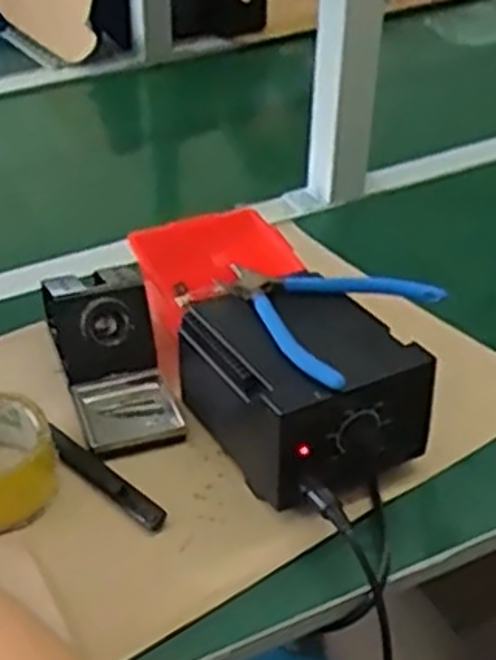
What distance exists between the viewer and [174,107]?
132.9 centimetres

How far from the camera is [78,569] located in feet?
1.834

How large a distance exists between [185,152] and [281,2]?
0.263 meters

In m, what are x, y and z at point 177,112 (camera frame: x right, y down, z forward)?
(-0.102, -0.306, 1.337)

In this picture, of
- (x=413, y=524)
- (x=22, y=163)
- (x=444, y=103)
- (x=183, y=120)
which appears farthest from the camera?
(x=444, y=103)

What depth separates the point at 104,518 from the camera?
1.932 ft

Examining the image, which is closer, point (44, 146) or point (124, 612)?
point (124, 612)

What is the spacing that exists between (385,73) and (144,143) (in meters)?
0.436

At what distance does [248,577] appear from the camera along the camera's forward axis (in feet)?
1.776

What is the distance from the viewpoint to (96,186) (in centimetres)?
134.7

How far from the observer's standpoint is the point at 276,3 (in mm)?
1428

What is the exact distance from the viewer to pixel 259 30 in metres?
1.345

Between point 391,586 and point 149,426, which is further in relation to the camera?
point 149,426

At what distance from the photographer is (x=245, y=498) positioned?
60.7 centimetres

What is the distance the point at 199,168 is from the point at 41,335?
30.38 inches

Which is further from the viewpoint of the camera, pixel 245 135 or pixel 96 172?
pixel 245 135

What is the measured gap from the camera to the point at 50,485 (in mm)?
587

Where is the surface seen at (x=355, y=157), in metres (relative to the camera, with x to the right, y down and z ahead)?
(0.101, -0.163, 0.908)

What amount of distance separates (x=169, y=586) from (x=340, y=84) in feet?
1.639

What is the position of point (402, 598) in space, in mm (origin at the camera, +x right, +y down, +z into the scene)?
(184, 320, 1075)

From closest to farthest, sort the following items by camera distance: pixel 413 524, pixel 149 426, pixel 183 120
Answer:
pixel 413 524 → pixel 149 426 → pixel 183 120

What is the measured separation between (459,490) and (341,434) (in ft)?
0.336

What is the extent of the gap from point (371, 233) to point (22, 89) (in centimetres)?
54.1
